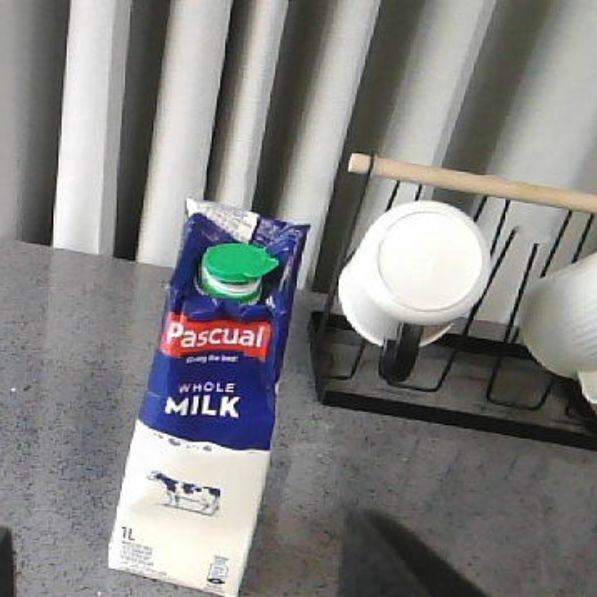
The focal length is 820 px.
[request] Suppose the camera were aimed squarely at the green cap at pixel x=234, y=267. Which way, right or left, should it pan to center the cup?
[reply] Right.
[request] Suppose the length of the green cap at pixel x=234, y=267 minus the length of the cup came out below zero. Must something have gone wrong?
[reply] No.
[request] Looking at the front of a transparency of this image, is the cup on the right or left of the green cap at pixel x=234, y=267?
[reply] Right.
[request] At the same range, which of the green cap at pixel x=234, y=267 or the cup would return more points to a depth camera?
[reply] The cup.
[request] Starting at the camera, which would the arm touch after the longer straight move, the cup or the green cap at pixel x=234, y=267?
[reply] The cup.
